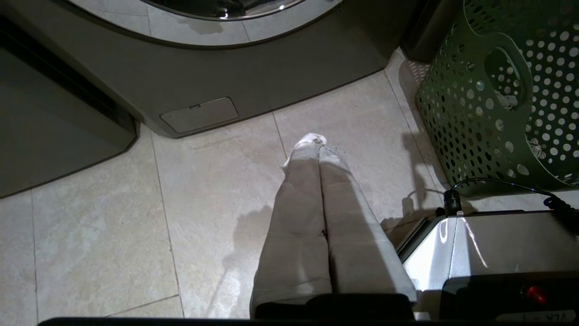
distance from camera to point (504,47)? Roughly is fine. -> About 43cm from the camera.
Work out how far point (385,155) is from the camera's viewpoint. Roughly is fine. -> Maybe 77cm.
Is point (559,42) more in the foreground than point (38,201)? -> Yes
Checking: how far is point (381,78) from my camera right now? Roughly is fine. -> Somewhere near 82cm.
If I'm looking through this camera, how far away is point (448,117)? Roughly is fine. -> Looks like 63cm.
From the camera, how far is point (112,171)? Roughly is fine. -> 77cm or so.
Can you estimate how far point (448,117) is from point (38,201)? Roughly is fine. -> Approximately 103cm.
